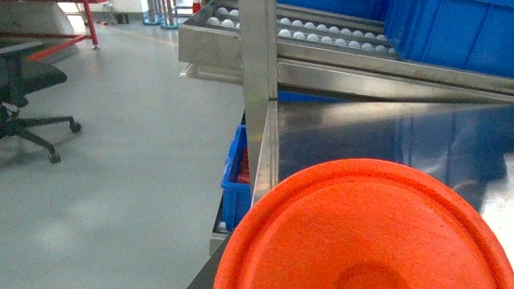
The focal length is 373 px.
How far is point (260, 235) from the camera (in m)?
0.065
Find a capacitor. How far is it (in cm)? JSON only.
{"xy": [370, 281], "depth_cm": 6.4}
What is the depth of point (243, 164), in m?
1.161
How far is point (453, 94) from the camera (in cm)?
75.6
